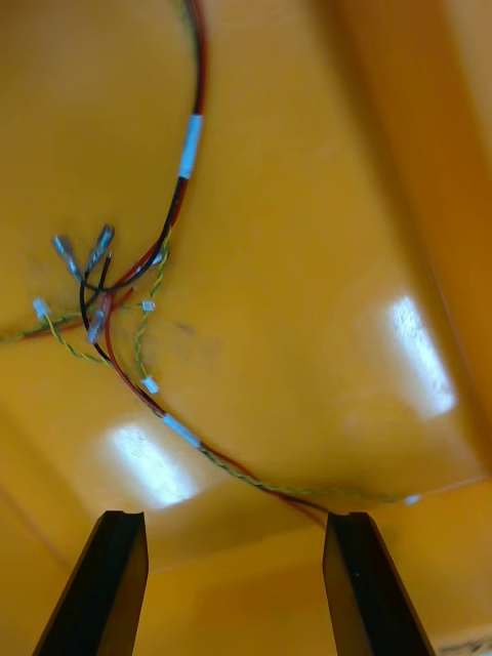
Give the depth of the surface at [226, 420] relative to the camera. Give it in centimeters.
20.7 centimeters
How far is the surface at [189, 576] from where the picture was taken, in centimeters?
24.3 centimeters
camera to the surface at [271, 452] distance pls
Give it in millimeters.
212 millimeters
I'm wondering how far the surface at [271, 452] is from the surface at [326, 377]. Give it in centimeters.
5.2 centimeters
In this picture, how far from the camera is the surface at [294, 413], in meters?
0.202 meters
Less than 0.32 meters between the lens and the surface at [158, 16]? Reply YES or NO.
YES
